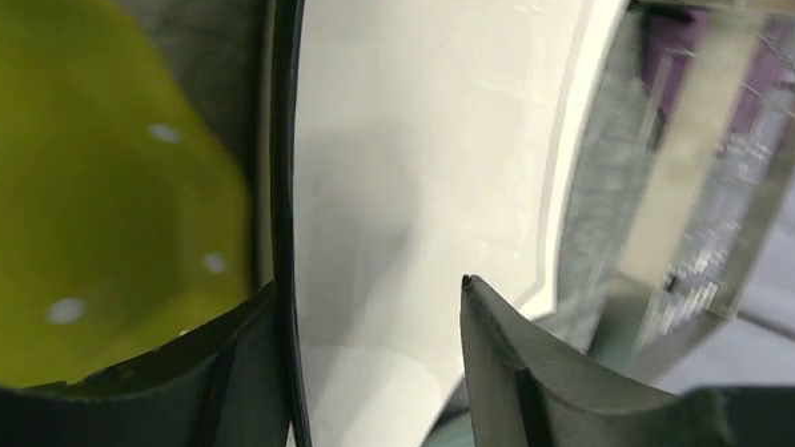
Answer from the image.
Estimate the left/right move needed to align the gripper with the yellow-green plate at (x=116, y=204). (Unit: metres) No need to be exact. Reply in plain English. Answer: The side offset from the fingertips to the yellow-green plate at (x=116, y=204) works out to 0.07 metres to the left.
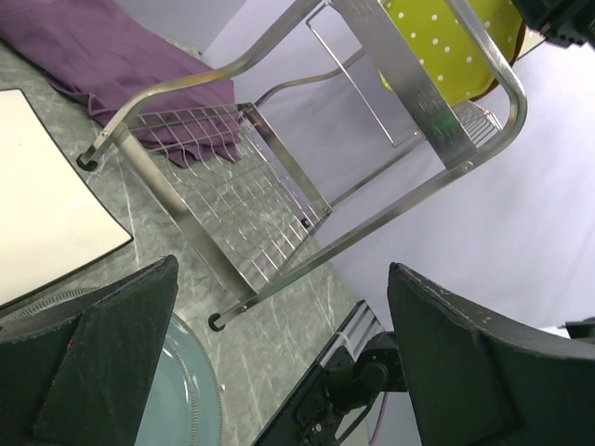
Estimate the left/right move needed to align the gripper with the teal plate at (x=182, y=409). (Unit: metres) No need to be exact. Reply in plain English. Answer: The side offset from the fingertips to the teal plate at (x=182, y=409) works out to 0.11 metres to the left.
